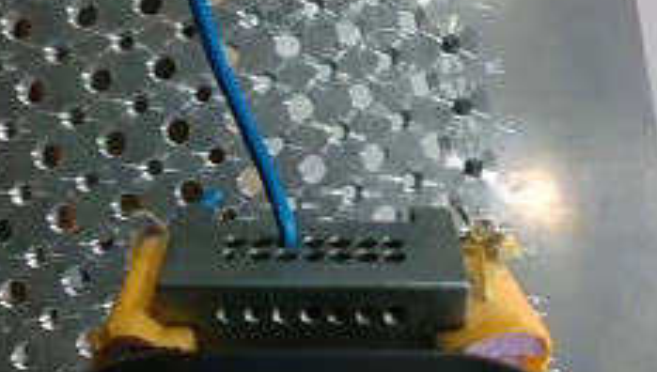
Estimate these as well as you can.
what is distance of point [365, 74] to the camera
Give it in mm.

269 mm

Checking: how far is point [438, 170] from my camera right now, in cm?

27.3 cm

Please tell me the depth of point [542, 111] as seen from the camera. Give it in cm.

27.5 cm

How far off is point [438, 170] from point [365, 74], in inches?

1.5 in

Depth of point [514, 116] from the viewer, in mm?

274 mm

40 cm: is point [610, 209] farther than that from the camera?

No

